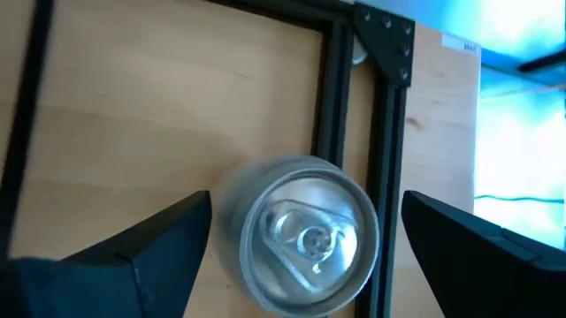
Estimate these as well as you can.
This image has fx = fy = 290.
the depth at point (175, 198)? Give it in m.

0.207

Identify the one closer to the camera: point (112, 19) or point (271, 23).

point (112, 19)

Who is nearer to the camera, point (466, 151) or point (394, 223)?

point (394, 223)

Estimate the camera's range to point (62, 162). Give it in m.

0.187

